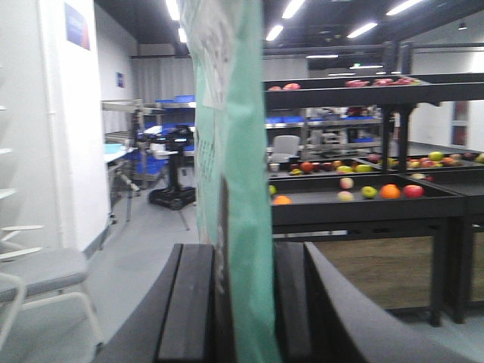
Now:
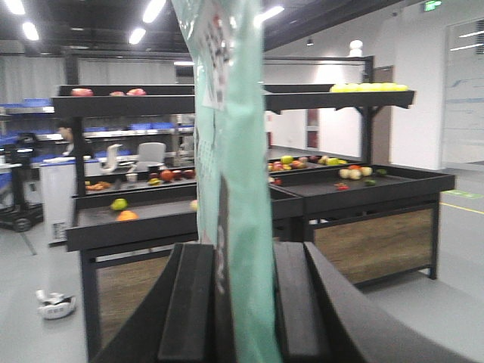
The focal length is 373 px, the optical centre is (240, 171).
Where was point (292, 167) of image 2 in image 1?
[443, 164]
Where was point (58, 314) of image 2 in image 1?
hidden
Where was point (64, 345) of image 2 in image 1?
hidden
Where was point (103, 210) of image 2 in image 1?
hidden
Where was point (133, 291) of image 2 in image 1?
hidden
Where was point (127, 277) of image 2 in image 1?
hidden
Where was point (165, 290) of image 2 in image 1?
on the gripper
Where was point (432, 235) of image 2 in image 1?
out of view
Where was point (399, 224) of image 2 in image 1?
out of view
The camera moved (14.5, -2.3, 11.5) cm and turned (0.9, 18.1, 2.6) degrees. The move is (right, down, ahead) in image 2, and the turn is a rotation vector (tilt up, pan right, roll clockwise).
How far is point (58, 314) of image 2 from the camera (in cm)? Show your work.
Match in image 1: hidden, so can't triangulate
Depth by eye ≈ 223.7 cm
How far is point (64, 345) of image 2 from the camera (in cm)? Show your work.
Match in image 1: hidden, so can't triangulate
Depth by eye ≈ 197.2 cm
